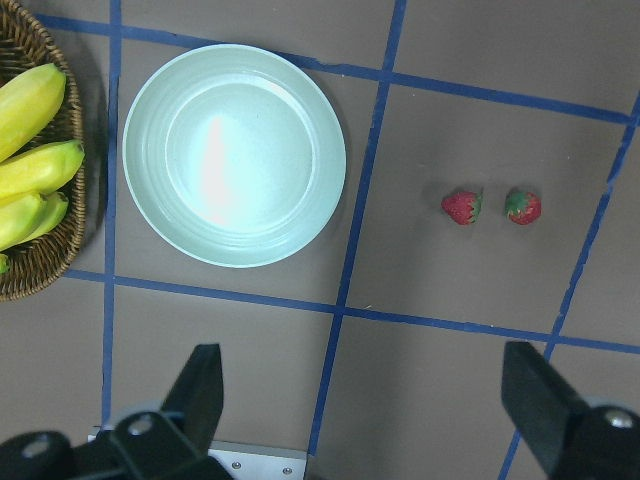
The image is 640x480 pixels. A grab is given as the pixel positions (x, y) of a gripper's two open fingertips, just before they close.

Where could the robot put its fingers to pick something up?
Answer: [[441, 224], [479, 182]]

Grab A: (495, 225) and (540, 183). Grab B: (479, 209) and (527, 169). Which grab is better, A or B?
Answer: A

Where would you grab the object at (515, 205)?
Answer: [[502, 226], [535, 182]]

